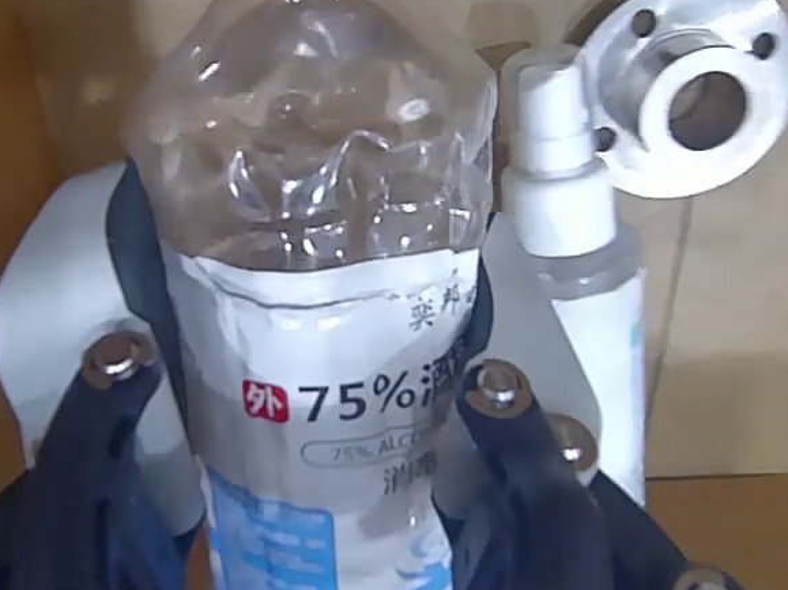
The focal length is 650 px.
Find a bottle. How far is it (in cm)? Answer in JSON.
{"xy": [306, 146], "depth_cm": 8.9}
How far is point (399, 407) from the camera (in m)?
0.104
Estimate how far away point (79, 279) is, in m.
0.093
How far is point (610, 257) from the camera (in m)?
0.152
